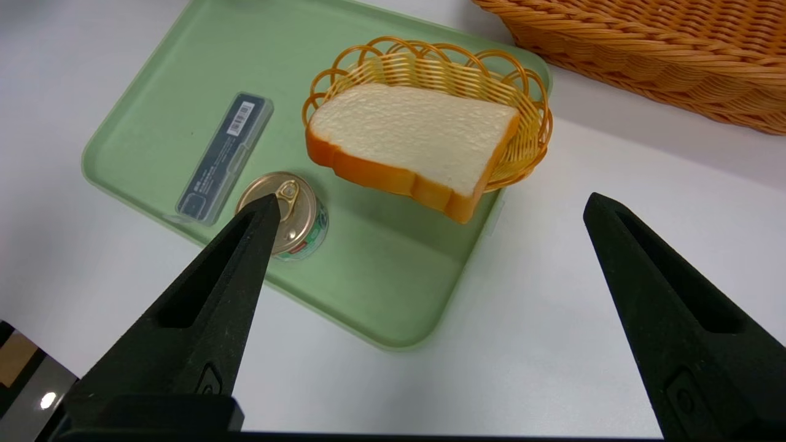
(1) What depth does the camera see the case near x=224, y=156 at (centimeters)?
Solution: 34.9
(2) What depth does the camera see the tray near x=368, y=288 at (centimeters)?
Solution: 30.7
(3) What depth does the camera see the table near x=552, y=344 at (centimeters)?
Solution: 27.4
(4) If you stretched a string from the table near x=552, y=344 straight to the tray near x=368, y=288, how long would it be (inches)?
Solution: 5.4
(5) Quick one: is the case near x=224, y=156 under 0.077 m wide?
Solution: yes
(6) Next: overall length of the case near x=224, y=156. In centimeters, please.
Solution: 12.8
